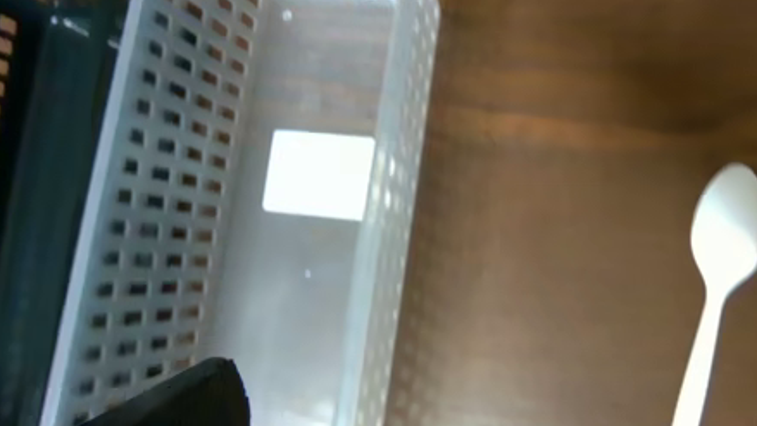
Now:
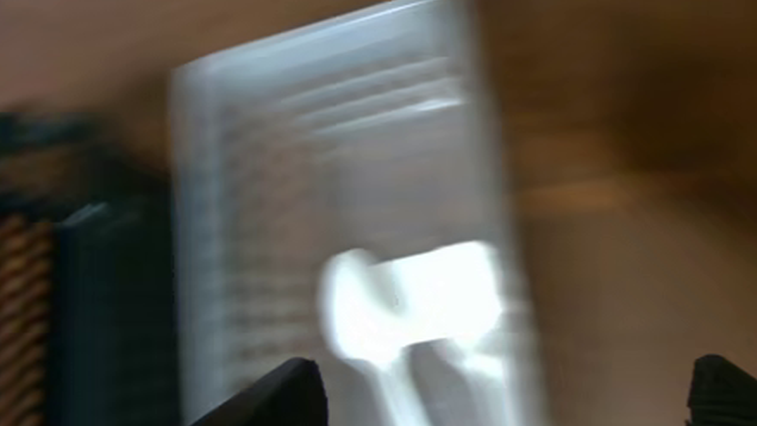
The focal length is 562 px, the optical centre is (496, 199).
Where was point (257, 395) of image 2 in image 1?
on the gripper
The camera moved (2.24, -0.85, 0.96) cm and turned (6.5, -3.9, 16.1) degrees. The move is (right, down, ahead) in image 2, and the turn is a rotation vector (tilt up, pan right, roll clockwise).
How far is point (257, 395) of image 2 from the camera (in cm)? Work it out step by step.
Same point in image 1: it moves with the camera, so can't triangulate
Estimated depth ~ 7.7 cm
